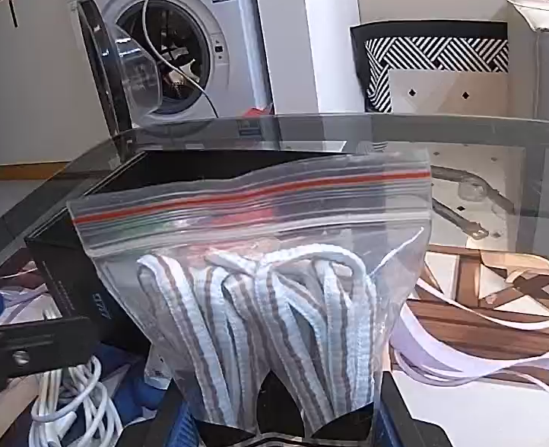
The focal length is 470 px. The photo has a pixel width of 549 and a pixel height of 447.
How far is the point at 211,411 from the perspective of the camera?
0.343ft

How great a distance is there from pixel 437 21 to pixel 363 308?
158.9 cm

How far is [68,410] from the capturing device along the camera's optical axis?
181 millimetres

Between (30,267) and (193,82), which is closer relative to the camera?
(30,267)

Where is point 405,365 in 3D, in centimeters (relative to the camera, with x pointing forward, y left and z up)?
(21.9, -6.6, -7.0)

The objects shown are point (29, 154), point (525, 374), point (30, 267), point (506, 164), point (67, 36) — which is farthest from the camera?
point (29, 154)

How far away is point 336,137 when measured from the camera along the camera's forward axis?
532 millimetres

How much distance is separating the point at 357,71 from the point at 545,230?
1333 millimetres

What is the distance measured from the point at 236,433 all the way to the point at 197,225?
52mm

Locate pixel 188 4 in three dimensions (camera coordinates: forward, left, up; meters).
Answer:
(1.140, 0.230, 0.588)

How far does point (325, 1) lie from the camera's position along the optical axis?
119.7 centimetres

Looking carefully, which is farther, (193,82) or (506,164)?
(193,82)

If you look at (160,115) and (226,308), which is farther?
(160,115)

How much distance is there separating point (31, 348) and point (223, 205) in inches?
3.57

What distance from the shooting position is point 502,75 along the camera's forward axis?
1420 millimetres

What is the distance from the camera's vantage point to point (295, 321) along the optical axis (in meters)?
0.10

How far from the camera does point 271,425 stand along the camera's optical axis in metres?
0.10

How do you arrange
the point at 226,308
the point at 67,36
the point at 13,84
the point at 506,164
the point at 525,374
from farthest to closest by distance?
1. the point at 13,84
2. the point at 67,36
3. the point at 506,164
4. the point at 525,374
5. the point at 226,308

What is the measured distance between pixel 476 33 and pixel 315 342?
1.60 meters

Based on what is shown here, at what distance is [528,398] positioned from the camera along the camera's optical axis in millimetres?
184

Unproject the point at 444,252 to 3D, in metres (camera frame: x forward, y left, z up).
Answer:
(0.293, -0.112, -0.018)

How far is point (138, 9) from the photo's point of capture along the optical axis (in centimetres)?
118.8

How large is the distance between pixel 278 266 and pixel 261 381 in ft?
0.09
